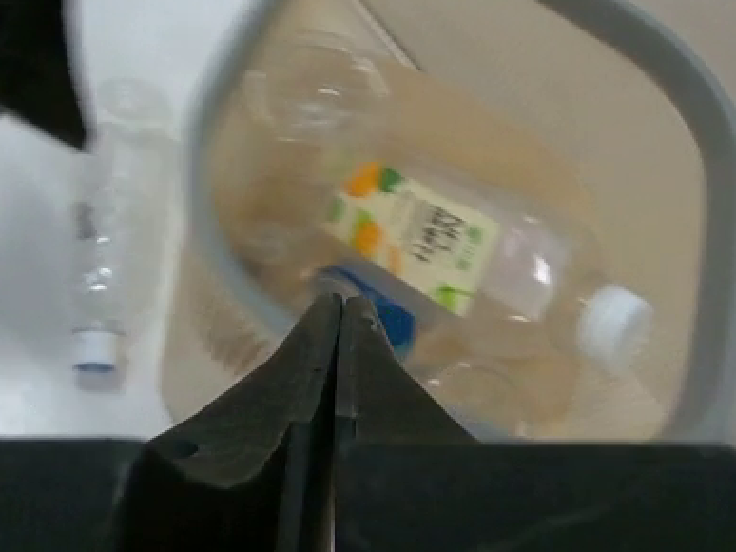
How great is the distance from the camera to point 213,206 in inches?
10.46

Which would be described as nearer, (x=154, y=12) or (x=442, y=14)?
(x=442, y=14)

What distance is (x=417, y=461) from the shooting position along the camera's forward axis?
0.034 meters

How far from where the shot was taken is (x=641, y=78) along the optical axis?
39.6cm

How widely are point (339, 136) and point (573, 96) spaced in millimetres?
139

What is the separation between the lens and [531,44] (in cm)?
40.8

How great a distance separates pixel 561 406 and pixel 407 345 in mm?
81

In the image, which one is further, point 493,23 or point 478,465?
point 493,23

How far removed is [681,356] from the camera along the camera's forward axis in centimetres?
33.2

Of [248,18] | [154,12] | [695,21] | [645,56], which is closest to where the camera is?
[248,18]

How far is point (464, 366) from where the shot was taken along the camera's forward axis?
38.2 centimetres

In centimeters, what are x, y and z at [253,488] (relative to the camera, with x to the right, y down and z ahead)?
(-0.7, 1.3, 4.8)

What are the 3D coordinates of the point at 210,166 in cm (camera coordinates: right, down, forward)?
(-5.9, -4.1, 27.5)

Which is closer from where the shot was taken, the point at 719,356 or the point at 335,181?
the point at 719,356

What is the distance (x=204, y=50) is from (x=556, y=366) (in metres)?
0.426

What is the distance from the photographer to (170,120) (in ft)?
1.979

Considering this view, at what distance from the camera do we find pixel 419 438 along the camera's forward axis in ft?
0.264

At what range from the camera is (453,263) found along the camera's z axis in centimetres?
38.2

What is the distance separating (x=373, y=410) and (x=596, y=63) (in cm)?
36.3

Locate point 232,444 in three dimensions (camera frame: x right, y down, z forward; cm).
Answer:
(-1.4, 1.7, 7.8)

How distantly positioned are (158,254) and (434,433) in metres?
0.505

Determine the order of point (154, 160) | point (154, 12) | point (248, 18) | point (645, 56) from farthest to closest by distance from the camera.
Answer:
point (154, 12) → point (154, 160) → point (645, 56) → point (248, 18)

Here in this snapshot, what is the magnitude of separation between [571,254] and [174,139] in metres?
0.342
